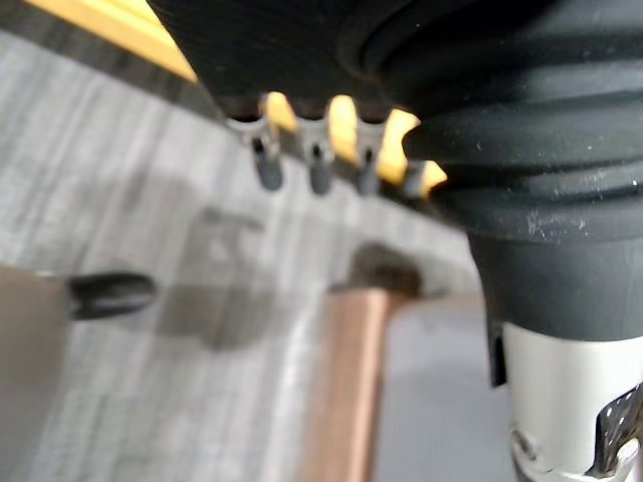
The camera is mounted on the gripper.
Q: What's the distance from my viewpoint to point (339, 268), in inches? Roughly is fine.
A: 27 inches.
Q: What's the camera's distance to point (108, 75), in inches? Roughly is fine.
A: 20 inches.
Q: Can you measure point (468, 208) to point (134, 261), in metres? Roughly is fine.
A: About 0.56 metres apart.
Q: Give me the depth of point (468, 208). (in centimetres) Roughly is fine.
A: Around 6 centimetres.
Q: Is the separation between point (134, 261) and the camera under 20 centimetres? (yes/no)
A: No
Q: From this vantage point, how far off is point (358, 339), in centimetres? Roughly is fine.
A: Roughly 48 centimetres.
